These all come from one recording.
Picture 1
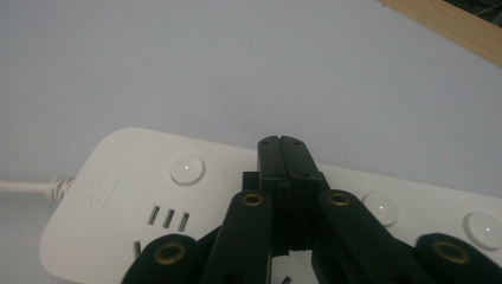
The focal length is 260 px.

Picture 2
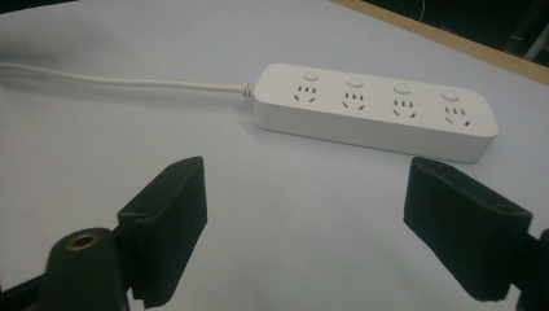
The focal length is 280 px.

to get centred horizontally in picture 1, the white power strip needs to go right.
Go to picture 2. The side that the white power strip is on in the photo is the right.
